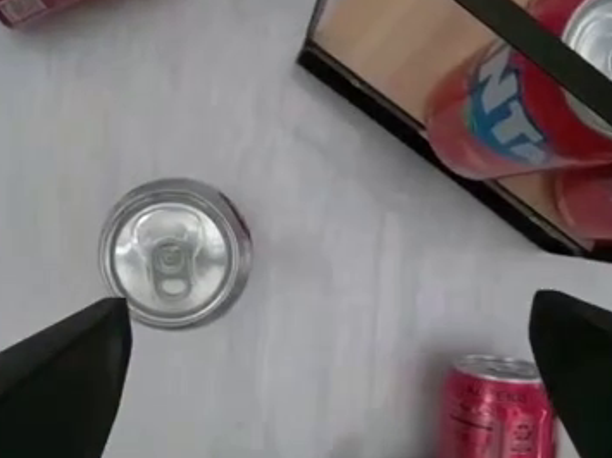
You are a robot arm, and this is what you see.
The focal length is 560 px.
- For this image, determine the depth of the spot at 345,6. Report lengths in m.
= 0.302
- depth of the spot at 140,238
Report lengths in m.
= 0.213
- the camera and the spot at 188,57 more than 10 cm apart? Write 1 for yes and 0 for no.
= 1
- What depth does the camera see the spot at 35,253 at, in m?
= 0.325
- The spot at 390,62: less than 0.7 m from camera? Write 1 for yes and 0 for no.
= 1
